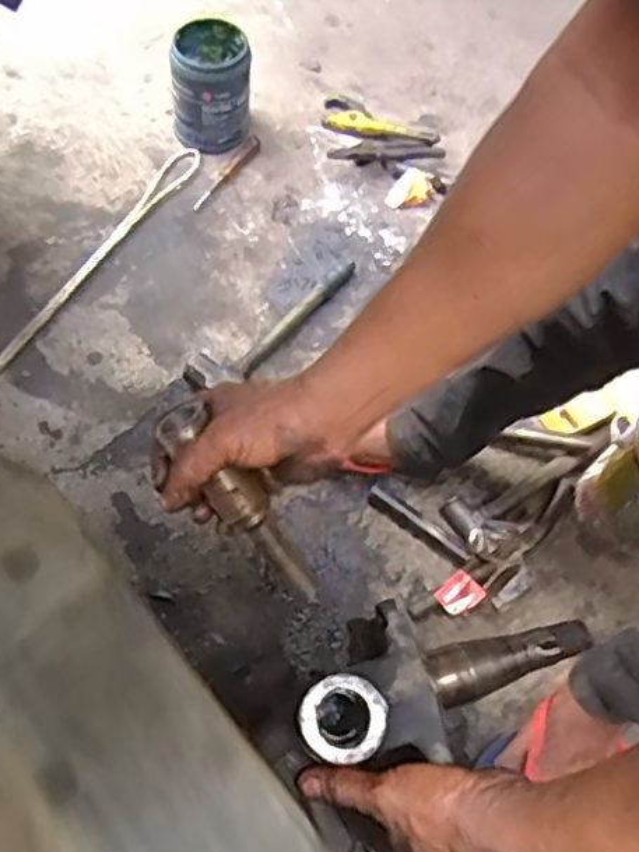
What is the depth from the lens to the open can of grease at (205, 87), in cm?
137.3
